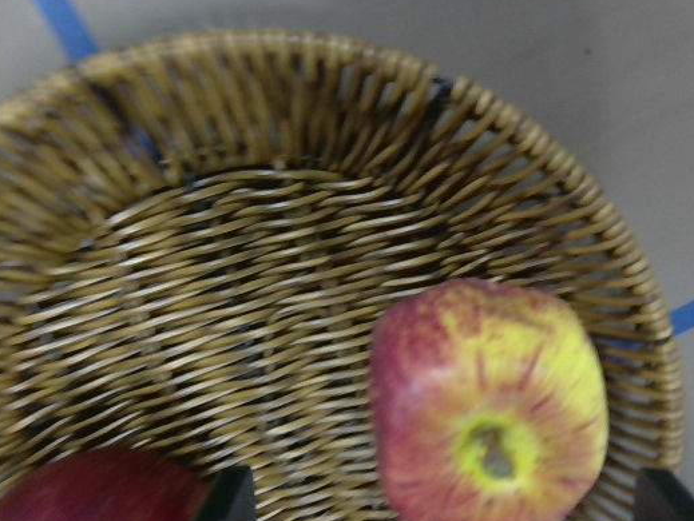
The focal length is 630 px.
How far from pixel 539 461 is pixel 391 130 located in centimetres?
10.7

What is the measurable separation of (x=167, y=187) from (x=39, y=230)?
42 millimetres

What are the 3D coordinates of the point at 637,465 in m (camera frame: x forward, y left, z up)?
(0.215, -0.104, -0.074)

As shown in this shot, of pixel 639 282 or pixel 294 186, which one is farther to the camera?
pixel 294 186

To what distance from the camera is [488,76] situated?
210 millimetres

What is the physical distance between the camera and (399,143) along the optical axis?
199mm

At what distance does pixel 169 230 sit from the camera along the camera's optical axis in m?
0.219

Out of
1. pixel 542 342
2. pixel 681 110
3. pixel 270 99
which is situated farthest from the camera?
pixel 681 110

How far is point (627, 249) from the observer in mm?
187

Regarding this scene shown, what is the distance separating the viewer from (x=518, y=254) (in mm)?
214

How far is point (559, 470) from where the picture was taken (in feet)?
0.552

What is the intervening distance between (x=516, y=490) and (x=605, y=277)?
0.248 ft

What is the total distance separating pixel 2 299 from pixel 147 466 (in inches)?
2.93

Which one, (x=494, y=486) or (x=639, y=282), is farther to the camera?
(x=639, y=282)

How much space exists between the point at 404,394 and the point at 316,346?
6.8 cm

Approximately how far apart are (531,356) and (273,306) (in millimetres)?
99

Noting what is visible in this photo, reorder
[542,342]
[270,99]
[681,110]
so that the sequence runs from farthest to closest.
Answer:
[681,110], [270,99], [542,342]

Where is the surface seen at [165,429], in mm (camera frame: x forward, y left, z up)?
(239, 69, -64)

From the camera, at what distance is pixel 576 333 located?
173 mm

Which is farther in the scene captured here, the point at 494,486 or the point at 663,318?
the point at 663,318

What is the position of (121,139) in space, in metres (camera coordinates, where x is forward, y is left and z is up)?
(0.194, 0.068, 0.036)

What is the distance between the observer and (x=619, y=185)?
219 mm

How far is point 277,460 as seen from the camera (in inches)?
9.58
